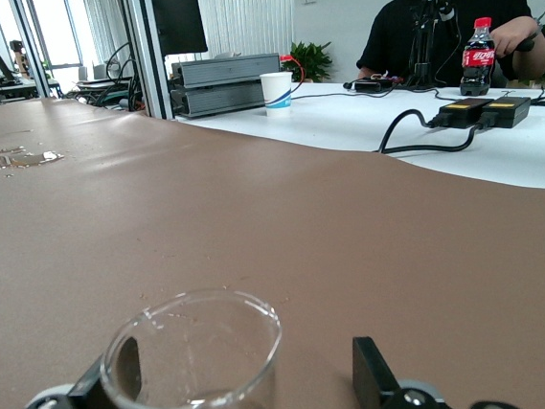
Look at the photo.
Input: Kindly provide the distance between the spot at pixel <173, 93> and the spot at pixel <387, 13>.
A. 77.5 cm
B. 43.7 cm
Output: A
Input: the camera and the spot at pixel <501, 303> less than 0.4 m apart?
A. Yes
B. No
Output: A
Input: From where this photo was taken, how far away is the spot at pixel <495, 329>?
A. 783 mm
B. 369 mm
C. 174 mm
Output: C
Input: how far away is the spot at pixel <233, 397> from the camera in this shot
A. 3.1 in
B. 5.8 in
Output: B
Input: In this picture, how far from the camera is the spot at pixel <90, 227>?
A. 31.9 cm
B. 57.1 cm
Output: A
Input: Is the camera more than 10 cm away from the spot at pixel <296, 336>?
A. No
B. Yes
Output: B
